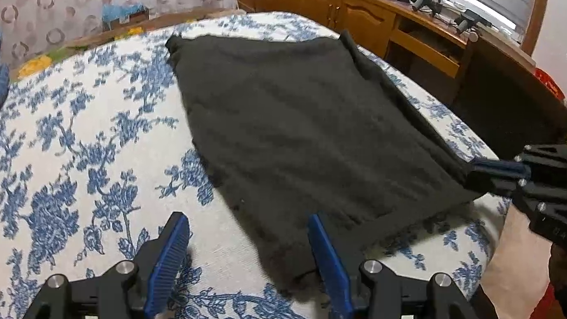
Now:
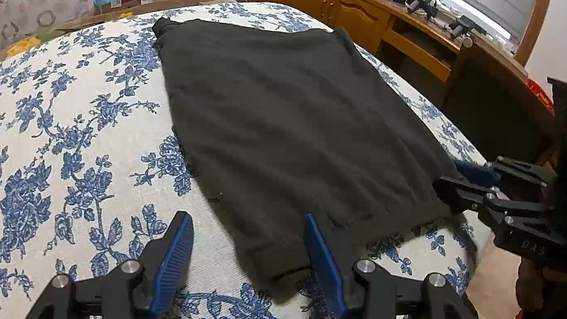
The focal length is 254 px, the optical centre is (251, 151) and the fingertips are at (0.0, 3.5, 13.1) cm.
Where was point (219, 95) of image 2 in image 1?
[234, 108]
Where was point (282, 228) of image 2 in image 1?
[299, 232]
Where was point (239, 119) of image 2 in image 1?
[254, 130]
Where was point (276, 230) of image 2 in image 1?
[294, 234]
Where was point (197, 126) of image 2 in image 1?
[216, 139]
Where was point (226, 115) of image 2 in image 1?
[241, 126]
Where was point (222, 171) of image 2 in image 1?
[242, 180]
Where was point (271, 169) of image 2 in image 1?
[287, 177]
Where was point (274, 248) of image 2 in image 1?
[293, 251]
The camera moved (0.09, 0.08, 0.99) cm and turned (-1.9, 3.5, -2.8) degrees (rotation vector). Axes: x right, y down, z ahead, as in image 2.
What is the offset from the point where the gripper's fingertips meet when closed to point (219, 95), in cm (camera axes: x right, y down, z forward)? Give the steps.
Match in image 1: (234, 108)
Lens distortion: small
Corrected for the turn = (234, 108) rotated by (1.9, -3.5, 2.8) degrees = (221, 98)
Disparity in y = 98 - 95 = 3 px, too small to triangulate
Depth by eye ≈ 17.9 cm
Right of the camera ≈ -2.3 cm
Down from the camera ≈ -4.1 cm
Offset = (right, down, depth) - fingertips = (-2.3, -4.1, 17.9) - (0.0, 3.5, 13.1) = (-2.3, -7.6, 4.8) cm
Would the fingertips close on that exact spot? no
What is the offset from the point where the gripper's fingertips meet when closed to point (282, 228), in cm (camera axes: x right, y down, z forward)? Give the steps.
Match in image 1: (299, 232)
Lens distortion: small
Corrected for the turn = (299, 232) rotated by (1.9, -3.5, 2.8) degrees = (279, 224)
Disparity in y = 224 - 228 = -4 px, too small to triangulate
Depth by eye ≈ 12.4 cm
Right of the camera ≈ 1.6 cm
Down from the camera ≈ 3.9 cm
Offset = (right, down, depth) - fingertips = (1.6, 3.9, 12.4) - (0.0, 3.5, 13.1) = (1.6, 0.4, -0.7) cm
Would the fingertips close on that exact spot? yes
